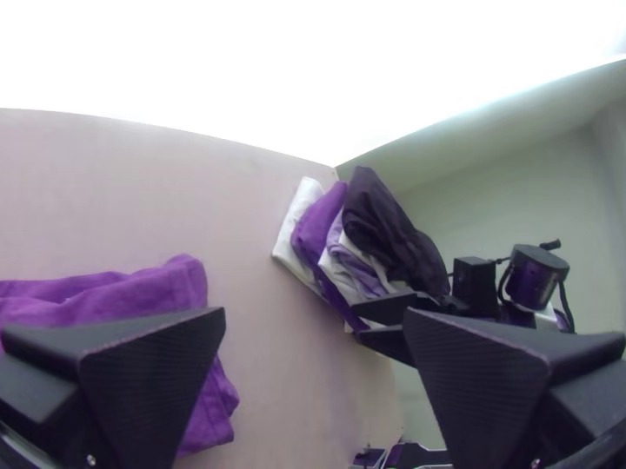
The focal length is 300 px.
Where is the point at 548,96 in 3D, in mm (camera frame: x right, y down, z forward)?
(1017, -604, 898)

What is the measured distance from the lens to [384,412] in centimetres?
62.4

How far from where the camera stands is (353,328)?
0.579 meters

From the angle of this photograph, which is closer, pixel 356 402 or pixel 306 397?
pixel 306 397

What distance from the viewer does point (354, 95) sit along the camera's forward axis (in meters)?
0.682

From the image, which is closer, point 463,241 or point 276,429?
point 276,429

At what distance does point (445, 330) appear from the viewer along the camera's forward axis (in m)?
0.077

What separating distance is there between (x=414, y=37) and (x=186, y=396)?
2.199 ft

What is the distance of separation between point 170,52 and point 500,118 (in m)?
1.302

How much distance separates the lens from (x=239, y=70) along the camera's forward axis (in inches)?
18.80

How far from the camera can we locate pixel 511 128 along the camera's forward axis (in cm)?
117.8

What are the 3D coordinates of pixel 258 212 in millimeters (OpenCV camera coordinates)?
(-91, -37, 496)

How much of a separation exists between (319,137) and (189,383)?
2.729 feet

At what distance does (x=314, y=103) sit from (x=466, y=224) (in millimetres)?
1391

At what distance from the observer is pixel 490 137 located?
1280 mm

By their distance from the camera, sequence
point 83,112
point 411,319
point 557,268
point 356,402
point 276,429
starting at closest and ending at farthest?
point 411,319 < point 557,268 < point 83,112 < point 276,429 < point 356,402

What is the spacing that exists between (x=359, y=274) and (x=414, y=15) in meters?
0.499

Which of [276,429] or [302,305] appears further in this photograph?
[302,305]

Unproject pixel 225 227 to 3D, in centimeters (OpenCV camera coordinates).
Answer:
(-12.8, -1.1, 42.7)

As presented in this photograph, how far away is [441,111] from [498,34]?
0.355m

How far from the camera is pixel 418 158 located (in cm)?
142.7

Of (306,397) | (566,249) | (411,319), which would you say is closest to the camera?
(411,319)

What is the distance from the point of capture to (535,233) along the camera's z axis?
1.421m
